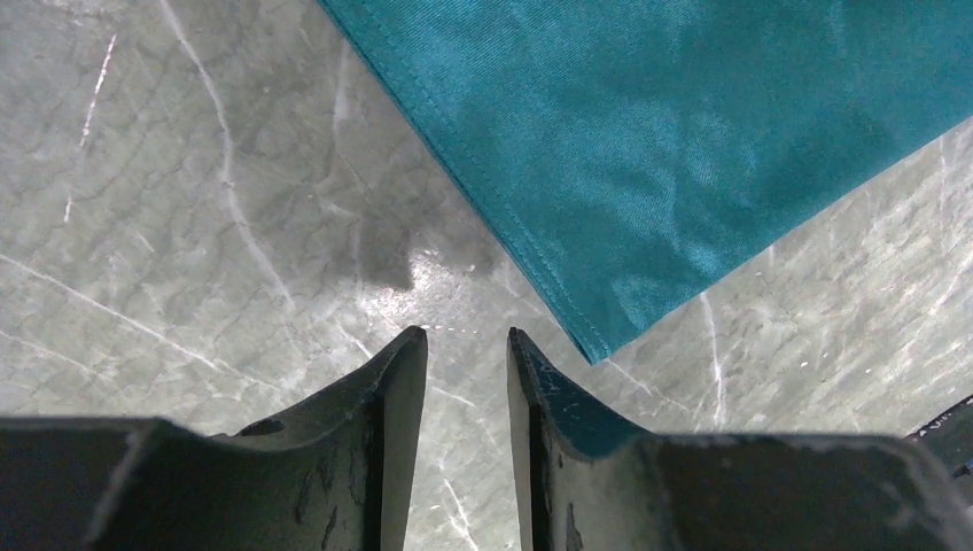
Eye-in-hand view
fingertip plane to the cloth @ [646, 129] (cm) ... 5.3
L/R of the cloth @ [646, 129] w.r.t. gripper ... right
